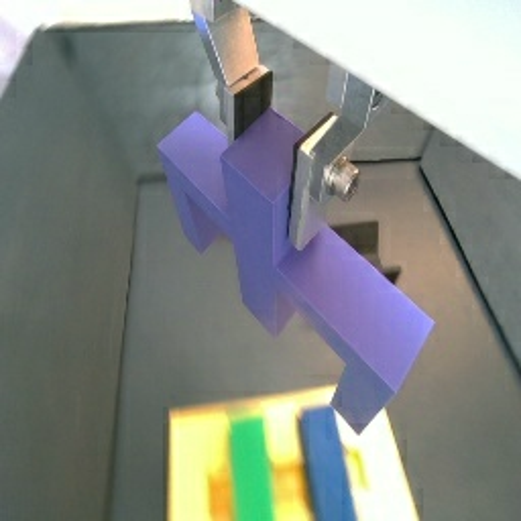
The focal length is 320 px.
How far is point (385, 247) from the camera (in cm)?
52.9
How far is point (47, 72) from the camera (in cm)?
49.8
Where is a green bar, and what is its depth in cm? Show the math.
Position in the image: (251, 465)
Endpoints: (233, 470), (269, 468)
Size in the image = √((269 − 233)² + (470 − 468)²) = 36 px
True size ≈ 3.4 cm
Distance = focal length × true size ÷ size in the image = 320 × 3.4 ÷ 36 = 30.2 cm
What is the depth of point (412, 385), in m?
0.419
